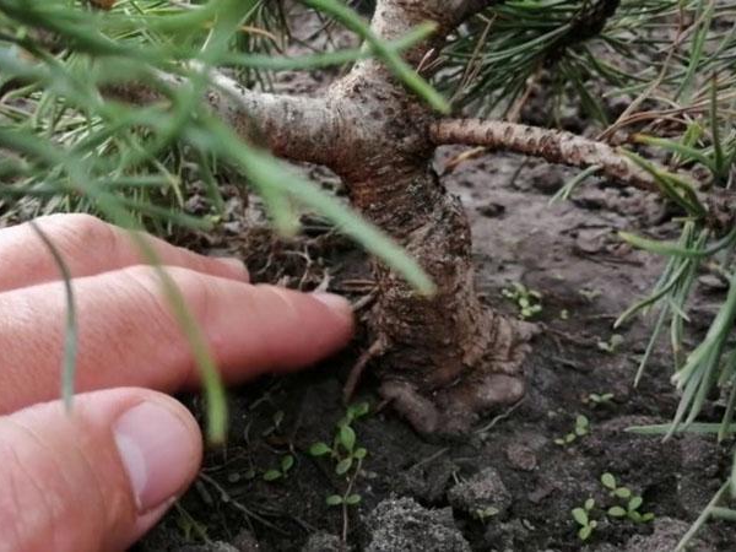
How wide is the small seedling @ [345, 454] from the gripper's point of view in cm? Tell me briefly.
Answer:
About 1.2 cm.
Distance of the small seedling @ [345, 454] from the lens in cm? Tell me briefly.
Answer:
The small seedling @ [345, 454] sits about 33.1 cm away.
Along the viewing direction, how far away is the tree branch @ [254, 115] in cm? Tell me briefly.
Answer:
Roughly 30.1 cm from the viewpoint.
